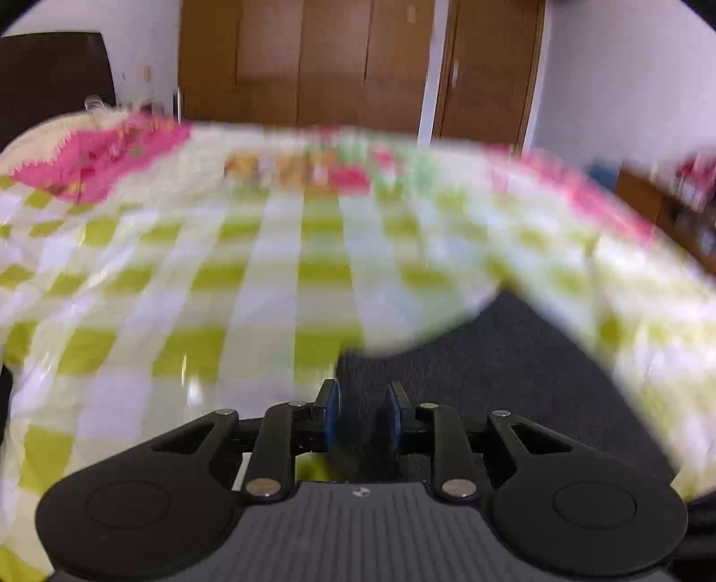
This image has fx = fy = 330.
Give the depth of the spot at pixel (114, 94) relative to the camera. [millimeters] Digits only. 863
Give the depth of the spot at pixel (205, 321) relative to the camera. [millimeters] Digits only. 269
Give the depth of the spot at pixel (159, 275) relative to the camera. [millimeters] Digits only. 319
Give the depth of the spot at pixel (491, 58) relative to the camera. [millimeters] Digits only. 2017
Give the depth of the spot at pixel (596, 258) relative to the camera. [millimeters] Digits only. 422
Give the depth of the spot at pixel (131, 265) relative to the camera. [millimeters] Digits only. 329
